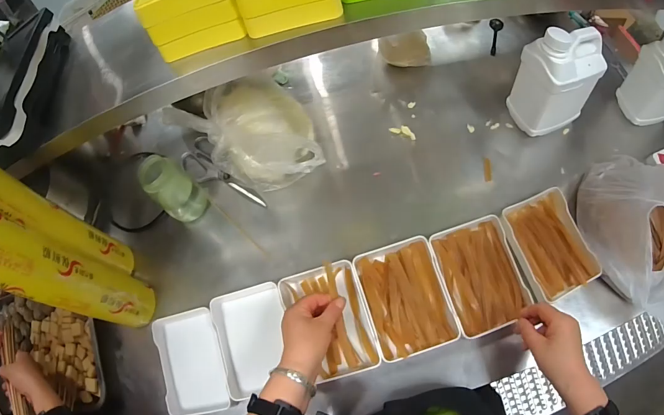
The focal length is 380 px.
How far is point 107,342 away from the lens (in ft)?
1.960

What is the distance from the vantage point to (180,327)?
57.4 centimetres

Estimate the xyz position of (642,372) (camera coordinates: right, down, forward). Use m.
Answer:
(1.151, 0.615, 0.970)

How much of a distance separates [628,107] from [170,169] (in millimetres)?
854

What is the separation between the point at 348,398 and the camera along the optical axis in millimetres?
522

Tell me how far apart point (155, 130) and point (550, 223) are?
80.6 cm

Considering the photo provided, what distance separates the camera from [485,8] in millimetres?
454

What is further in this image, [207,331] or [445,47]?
[445,47]

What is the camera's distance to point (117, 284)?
525mm

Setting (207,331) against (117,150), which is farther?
(117,150)

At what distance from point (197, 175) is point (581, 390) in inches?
27.94

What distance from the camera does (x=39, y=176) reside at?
556 mm

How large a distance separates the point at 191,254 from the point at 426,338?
0.417 metres

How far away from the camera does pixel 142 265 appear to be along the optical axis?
667mm

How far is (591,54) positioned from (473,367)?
1.743ft

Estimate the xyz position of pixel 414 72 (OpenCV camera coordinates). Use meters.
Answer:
(0.167, -0.281, 0.746)

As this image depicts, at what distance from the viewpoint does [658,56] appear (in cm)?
44.4

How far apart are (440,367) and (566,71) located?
0.488 m

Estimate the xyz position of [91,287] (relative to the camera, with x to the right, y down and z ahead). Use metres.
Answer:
(-0.345, 0.111, 0.458)

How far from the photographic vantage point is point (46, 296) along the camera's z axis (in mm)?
393
